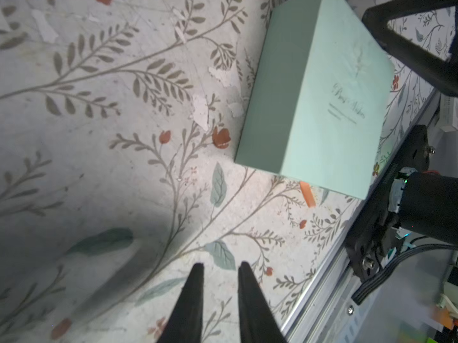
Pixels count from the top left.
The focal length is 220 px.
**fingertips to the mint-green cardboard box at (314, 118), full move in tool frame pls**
right by 1.8 in, up by 2.1 in and forward by 1.5 in

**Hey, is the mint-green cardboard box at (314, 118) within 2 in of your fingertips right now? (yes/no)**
no

